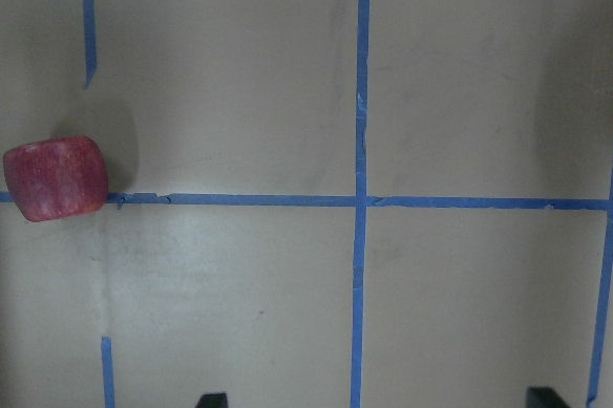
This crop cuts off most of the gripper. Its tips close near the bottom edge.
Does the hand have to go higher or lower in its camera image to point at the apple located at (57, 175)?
up
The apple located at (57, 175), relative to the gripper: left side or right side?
left
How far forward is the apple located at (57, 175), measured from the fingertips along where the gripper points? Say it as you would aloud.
two hundred thirty-six millimetres
